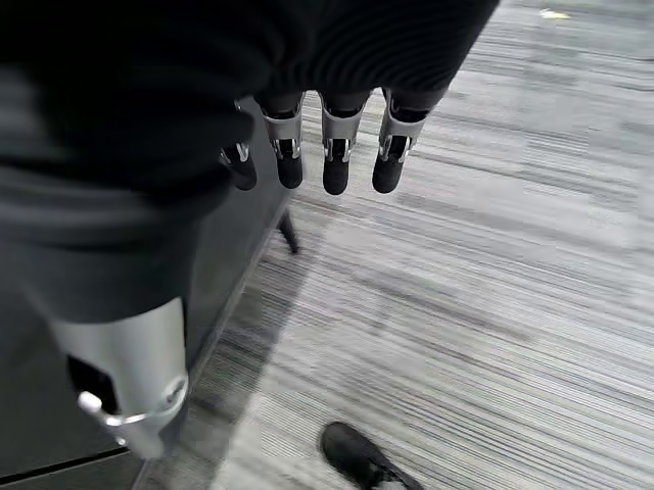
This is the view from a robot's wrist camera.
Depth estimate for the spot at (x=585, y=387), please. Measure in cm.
50.6 cm
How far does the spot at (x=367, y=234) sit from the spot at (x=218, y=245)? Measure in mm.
411 mm
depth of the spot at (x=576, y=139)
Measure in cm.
66.7 cm
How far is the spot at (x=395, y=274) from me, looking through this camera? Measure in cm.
62.8 cm
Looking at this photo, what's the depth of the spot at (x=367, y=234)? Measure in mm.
673 mm
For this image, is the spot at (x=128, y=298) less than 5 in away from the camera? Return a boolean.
True
